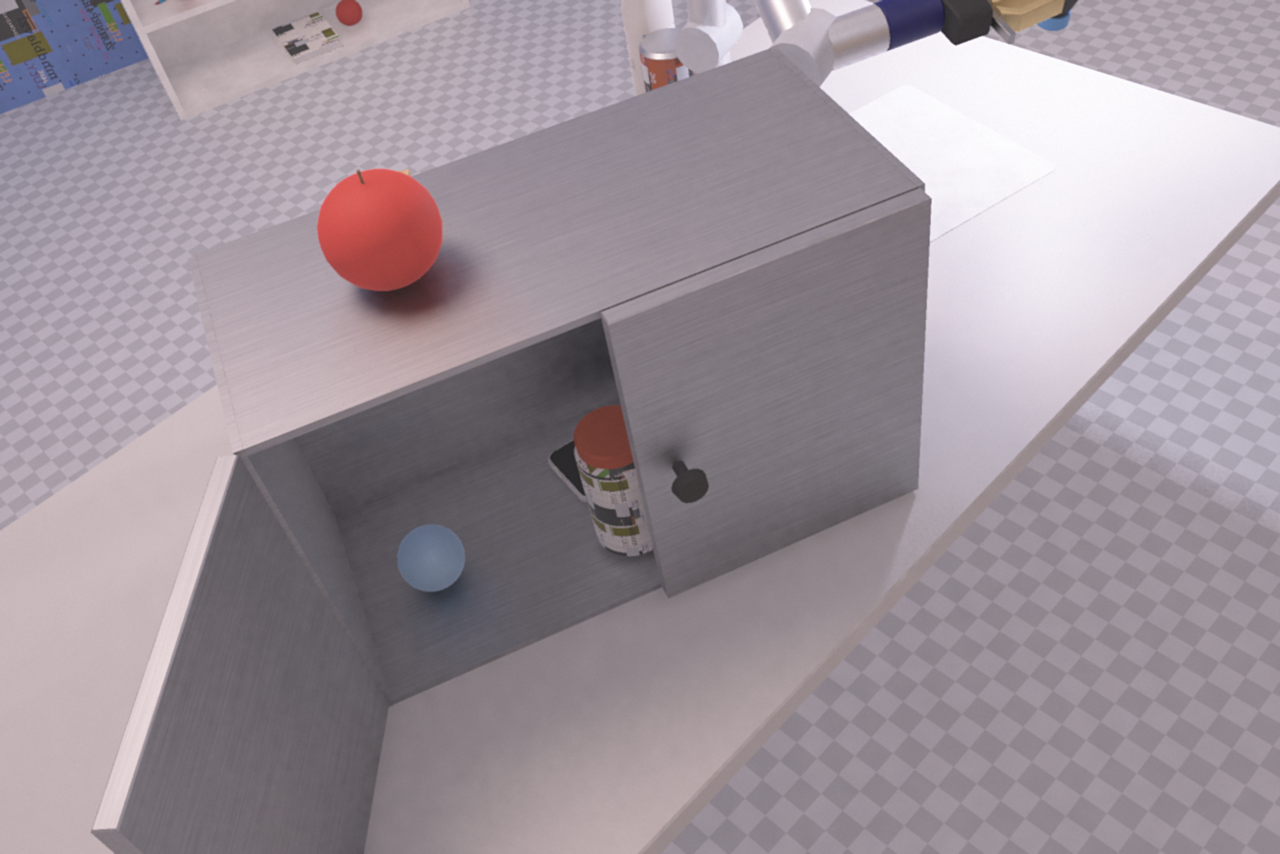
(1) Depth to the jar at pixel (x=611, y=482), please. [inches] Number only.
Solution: 36.3
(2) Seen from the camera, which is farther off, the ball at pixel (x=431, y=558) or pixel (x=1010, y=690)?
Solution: pixel (x=1010, y=690)
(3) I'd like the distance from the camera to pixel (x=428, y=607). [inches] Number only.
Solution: 39.1
